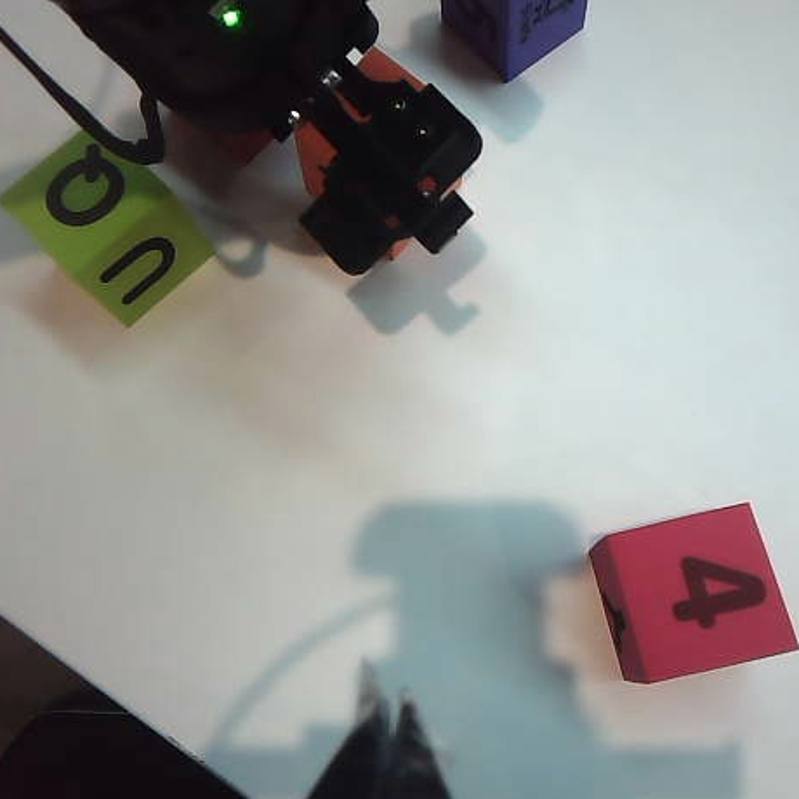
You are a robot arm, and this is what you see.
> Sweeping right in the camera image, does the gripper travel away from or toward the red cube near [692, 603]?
toward
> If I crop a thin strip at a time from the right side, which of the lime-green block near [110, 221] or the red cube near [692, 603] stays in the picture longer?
the lime-green block
